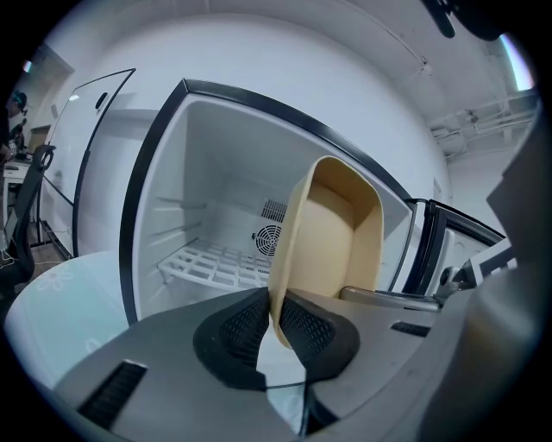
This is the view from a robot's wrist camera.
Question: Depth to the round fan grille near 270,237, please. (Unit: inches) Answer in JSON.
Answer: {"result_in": 12.9}

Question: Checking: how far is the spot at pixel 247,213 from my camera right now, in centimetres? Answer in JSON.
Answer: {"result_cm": 31.5}

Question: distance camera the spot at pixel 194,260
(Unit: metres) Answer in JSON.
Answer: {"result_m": 0.187}

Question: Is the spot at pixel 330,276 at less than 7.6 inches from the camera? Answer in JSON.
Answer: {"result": true}

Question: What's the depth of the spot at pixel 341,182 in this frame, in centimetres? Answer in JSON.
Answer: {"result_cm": 14.2}

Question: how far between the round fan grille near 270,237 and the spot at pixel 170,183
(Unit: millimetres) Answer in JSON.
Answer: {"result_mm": 249}

